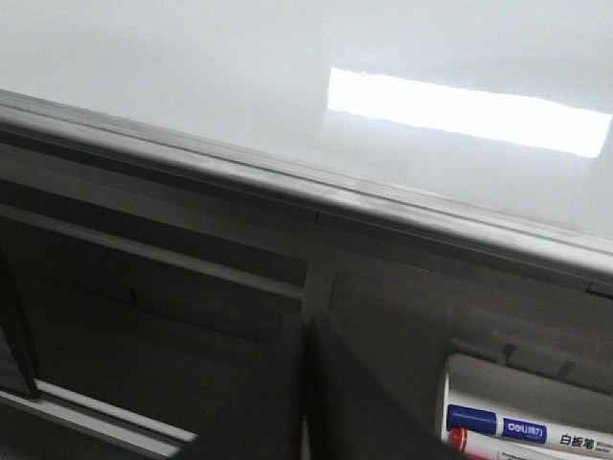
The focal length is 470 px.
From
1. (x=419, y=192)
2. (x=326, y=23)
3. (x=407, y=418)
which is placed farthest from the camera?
(x=326, y=23)

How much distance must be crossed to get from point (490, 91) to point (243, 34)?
132mm

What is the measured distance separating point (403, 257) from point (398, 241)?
0.012 metres

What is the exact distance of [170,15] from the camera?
263mm

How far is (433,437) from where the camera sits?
0.203 feet

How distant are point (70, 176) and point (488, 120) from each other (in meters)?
0.224

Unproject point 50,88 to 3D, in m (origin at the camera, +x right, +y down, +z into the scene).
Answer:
(-0.143, -0.072, 0.260)

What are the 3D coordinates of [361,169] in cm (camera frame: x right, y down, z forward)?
(2.5, -2.5, 22.9)

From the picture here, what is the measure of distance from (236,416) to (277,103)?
196 millimetres

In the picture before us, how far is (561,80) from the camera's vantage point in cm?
22.8

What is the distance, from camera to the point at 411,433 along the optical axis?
0.063 m

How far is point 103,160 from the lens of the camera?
0.247 metres

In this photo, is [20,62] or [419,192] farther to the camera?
[20,62]

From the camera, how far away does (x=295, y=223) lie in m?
0.239

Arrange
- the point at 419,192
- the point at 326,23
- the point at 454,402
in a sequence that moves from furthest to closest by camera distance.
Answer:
the point at 454,402 > the point at 326,23 > the point at 419,192

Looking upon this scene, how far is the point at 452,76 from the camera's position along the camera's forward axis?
235 millimetres

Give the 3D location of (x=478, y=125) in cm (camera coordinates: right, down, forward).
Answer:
(8.1, -4.6, 22.7)

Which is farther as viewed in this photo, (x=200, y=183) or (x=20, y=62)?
(x=20, y=62)

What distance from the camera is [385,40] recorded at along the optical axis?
0.244 meters

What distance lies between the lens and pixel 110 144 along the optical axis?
24.1cm

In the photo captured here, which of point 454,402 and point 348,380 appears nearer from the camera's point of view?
point 348,380

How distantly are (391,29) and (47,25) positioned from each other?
194 millimetres

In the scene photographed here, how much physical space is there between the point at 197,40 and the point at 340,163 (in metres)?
0.106
